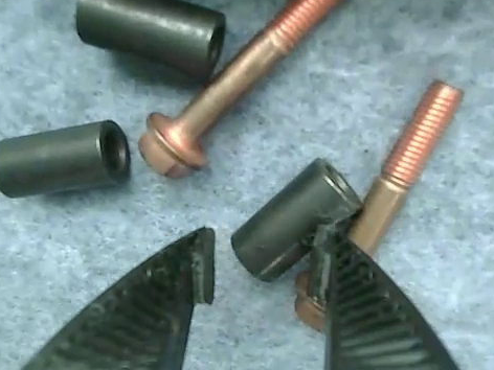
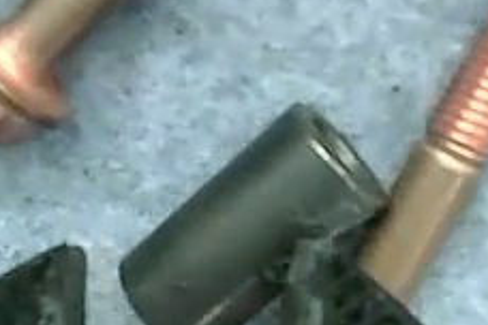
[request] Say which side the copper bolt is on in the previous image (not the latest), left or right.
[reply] Right.
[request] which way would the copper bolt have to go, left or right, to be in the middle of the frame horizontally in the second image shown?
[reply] Left.
